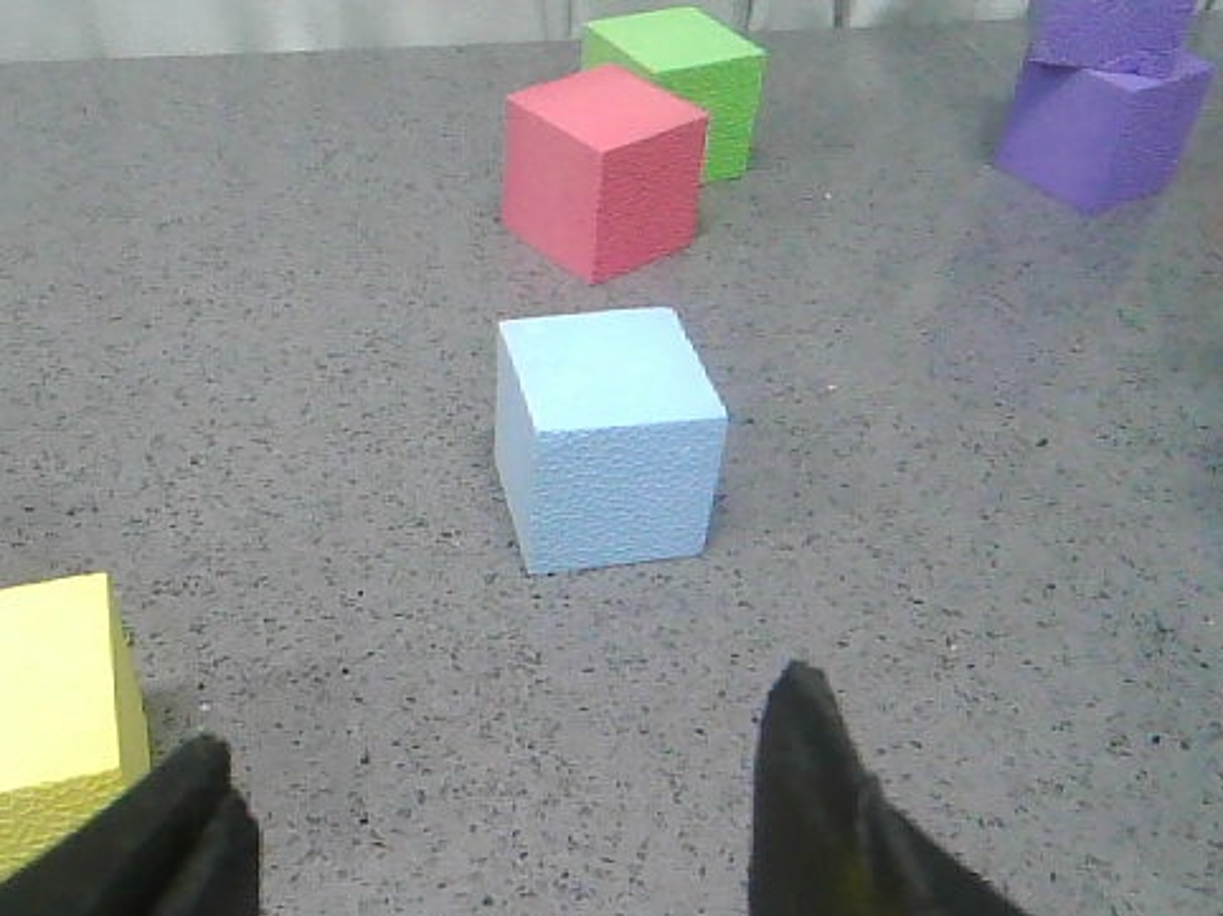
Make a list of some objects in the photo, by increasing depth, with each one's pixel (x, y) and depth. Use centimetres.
light blue cube: [610, 432]; 36.6 cm
red cube: [605, 163]; 49.2 cm
green cube: [686, 52]; 56.1 cm
purple cube: [1092, 140]; 57.5 cm

